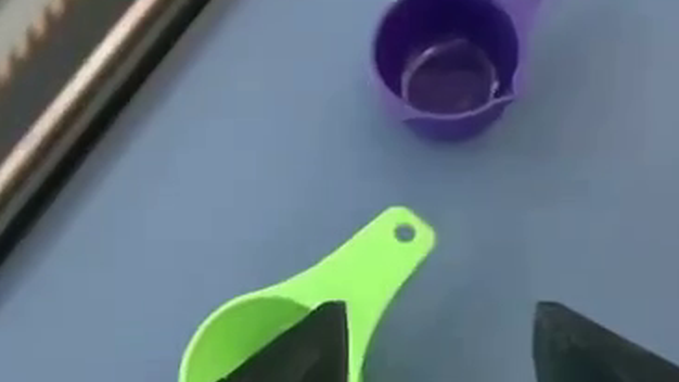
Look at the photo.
Q1. depth check: point (56, 188) vs point (633, 160), which is farther
Options: point (56, 188) | point (633, 160)
A1. point (56, 188)

Q2. distance from camera to point (475, 43)?
Options: 33 centimeters | 17 centimeters | 131 centimeters | 66 centimeters
A2. 33 centimeters

Q3. Which is nearer to the camera, would you say: the green cup @ (225, 340) or point (347, 0)?
Options: point (347, 0) | the green cup @ (225, 340)
A3. the green cup @ (225, 340)

Q4. Work out whether the purple cup @ (442, 50) or point (561, 282) is the more distant one.
Options: point (561, 282) | the purple cup @ (442, 50)
A4. the purple cup @ (442, 50)

Q5. Estimate, in the real 3D scene, the distance from the green cup @ (225, 340) to point (475, 43).
Options: 13 centimeters | 21 centimeters
A5. 21 centimeters

Q6. Looking at this photo, what's the depth of point (297, 132)?
Options: 24 centimeters | 69 centimeters | 34 centimeters | 49 centimeters
A6. 34 centimeters

Q7. What's the distance from my viewpoint to point (518, 123)?
Options: 62 centimeters | 32 centimeters
A7. 32 centimeters

